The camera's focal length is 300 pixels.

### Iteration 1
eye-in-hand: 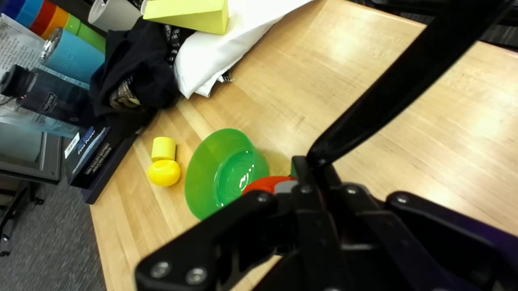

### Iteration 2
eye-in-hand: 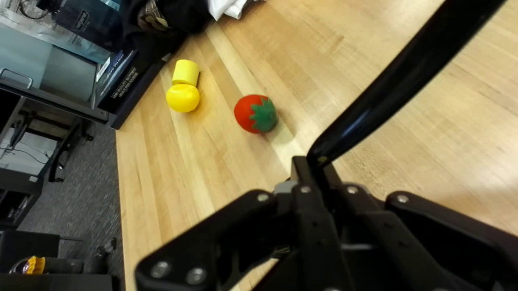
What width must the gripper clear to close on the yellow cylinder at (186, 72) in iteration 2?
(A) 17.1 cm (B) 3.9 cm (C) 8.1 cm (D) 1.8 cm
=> (B) 3.9 cm
